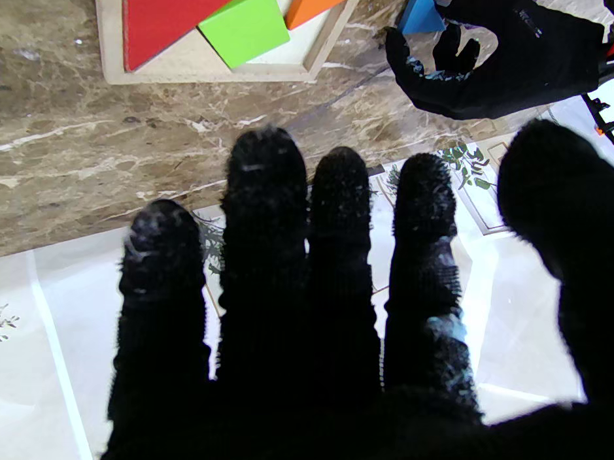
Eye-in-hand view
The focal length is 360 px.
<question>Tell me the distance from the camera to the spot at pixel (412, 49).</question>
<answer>I'd say 33.6 centimeters.</answer>
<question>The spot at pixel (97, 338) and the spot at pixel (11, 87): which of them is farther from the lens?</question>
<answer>the spot at pixel (97, 338)</answer>
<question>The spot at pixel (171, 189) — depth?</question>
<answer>Somewhere near 41.2 centimeters.</answer>
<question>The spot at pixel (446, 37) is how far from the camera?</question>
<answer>I'd say 31.4 centimeters.</answer>
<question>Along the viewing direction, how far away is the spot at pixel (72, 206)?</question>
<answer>I'd estimate 36.8 centimeters.</answer>
